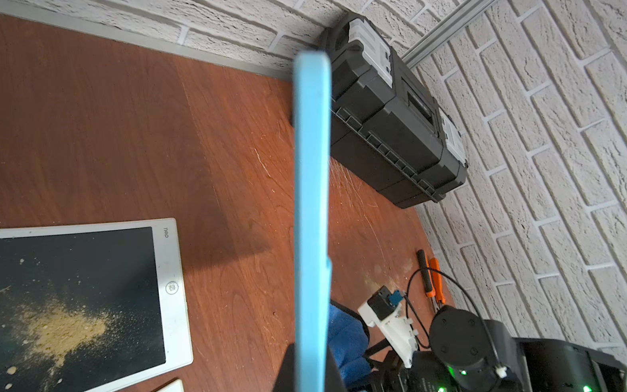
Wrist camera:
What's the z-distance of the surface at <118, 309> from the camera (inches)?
That's 10.5 inches.

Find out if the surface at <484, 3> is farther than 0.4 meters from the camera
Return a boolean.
true

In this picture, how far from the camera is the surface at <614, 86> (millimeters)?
535 millimeters, roughly.

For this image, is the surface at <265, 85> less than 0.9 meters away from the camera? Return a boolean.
true

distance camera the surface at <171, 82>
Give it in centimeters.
I'd say 40.3 centimeters.

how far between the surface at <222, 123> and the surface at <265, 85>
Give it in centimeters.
Approximately 14.9 centimeters.

